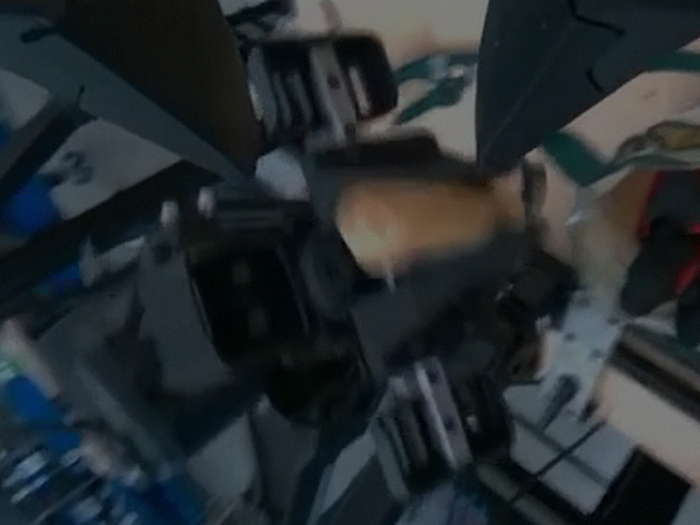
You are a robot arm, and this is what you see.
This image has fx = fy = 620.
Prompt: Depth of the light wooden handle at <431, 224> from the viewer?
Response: 17.7 cm, roughly.

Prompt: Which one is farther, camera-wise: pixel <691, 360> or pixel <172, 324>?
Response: Pixel <691, 360> sits farther back.

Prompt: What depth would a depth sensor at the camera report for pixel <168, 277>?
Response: Roughly 23.0 cm.

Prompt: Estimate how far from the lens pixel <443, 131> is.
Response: About 60.2 cm.

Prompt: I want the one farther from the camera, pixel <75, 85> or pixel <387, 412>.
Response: Pixel <387, 412> is deeper.

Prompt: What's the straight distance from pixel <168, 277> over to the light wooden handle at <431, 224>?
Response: It's about 10.3 cm.

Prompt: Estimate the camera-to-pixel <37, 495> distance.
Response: Maybe 445.9 cm.

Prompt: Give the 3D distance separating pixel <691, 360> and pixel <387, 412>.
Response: I'd say 38.4 cm.

